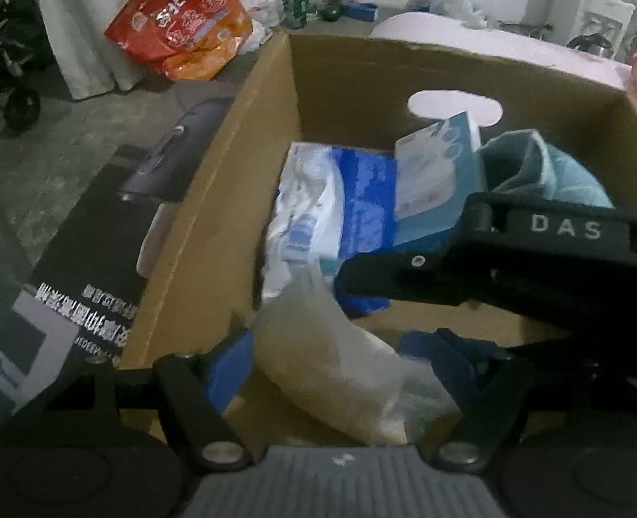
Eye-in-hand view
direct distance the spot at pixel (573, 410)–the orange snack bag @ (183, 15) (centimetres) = 129.6
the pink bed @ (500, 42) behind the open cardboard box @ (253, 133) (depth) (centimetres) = 25.0
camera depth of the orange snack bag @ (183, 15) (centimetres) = 100.9
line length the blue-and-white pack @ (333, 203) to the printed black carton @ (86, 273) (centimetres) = 26.1
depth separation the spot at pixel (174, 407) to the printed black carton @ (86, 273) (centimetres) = 27.6
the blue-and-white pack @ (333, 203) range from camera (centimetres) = 25.5
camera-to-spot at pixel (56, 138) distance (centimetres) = 107.4
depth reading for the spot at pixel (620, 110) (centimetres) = 23.7
